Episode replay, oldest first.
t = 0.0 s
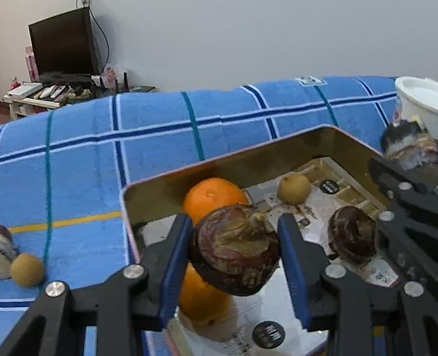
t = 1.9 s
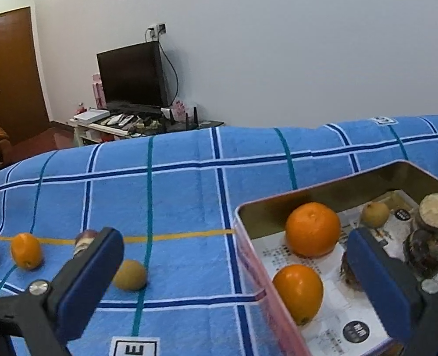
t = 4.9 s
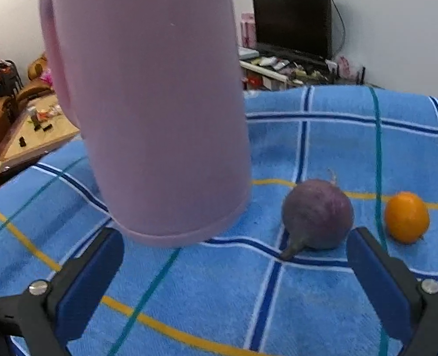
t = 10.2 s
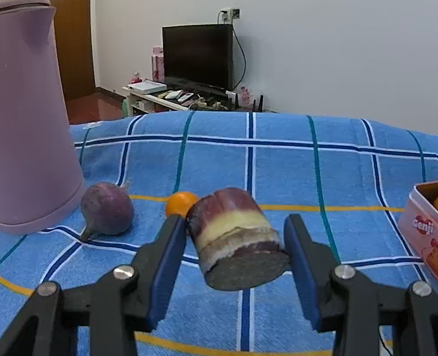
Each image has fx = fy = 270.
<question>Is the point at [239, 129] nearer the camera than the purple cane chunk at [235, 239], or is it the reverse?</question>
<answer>The purple cane chunk at [235, 239].</answer>
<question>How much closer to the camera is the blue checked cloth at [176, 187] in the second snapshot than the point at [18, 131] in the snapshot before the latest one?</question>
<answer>1108 mm.</answer>
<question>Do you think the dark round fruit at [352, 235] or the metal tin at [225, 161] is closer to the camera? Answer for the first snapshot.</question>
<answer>The dark round fruit.</answer>
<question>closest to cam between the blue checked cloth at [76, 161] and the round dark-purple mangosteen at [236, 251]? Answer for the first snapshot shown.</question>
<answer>The round dark-purple mangosteen.</answer>
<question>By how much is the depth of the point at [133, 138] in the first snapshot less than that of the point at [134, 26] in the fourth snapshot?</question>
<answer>2314 mm.</answer>
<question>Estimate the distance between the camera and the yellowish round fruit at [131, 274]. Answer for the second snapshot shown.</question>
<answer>Around 197 mm.</answer>
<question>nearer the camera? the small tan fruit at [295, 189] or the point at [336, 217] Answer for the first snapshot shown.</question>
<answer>The point at [336, 217].</answer>
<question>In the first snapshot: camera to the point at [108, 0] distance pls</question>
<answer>Around 1256 mm.</answer>
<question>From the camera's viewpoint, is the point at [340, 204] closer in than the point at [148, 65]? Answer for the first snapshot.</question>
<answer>Yes.</answer>
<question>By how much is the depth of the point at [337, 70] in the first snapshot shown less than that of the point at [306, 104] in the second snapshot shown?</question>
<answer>219 mm.</answer>
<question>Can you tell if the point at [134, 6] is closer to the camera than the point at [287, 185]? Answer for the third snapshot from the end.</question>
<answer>No.</answer>
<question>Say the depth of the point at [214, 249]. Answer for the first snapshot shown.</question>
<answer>Around 103 mm.</answer>
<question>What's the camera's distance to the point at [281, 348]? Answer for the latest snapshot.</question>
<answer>Around 145 mm.</answer>
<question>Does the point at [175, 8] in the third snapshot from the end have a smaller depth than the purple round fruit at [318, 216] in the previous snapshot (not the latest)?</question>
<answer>No.</answer>
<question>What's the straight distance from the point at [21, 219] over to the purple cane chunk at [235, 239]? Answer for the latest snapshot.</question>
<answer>Around 246 mm.</answer>
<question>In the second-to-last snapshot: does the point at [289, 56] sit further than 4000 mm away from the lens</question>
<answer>No.</answer>
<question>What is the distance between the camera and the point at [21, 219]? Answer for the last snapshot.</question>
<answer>Around 223 mm.</answer>
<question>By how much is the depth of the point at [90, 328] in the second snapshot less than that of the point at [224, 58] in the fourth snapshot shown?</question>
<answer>1439 mm.</answer>
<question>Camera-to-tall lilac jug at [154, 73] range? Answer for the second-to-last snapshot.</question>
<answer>Around 135 mm.</answer>
